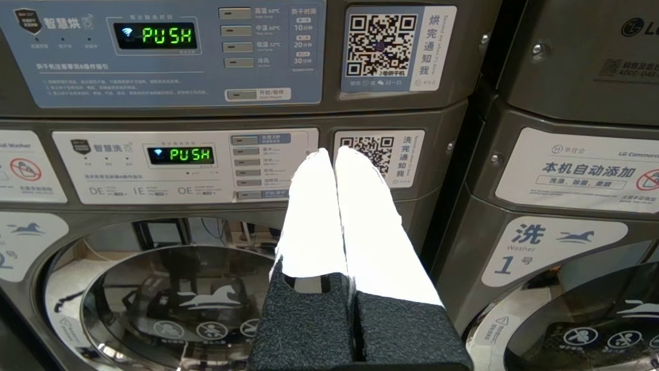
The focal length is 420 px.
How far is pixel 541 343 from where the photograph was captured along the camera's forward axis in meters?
0.790

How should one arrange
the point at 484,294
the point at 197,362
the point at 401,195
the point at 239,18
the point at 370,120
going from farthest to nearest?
1. the point at 197,362
2. the point at 484,294
3. the point at 401,195
4. the point at 370,120
5. the point at 239,18

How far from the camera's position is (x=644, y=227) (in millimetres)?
562

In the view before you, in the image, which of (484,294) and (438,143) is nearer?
(438,143)

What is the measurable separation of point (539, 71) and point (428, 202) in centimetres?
20.5

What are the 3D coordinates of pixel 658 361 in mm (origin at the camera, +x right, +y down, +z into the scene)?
(614, 330, 828)

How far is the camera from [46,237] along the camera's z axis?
52.0cm

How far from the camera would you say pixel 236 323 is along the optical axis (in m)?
0.704

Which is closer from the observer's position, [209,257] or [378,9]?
[378,9]

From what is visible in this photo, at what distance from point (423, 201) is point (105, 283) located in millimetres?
479

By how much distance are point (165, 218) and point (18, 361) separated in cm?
59.8

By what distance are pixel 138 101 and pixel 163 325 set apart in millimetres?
446

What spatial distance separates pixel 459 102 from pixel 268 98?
209mm

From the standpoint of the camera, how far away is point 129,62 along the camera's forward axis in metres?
0.368

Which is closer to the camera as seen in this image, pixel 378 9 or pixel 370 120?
pixel 378 9

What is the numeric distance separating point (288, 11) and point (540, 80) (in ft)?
0.867

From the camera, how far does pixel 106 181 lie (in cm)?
46.1

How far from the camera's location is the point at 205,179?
0.471 m

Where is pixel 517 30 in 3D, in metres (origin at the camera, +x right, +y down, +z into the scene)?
(0.189, -0.157, 0.432)

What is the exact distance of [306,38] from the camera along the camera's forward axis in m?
0.374

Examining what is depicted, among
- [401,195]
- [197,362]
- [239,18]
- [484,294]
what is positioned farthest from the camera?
[197,362]

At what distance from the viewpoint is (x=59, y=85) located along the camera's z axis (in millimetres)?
376

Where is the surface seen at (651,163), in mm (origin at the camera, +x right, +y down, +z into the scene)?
(357, -25, 487)
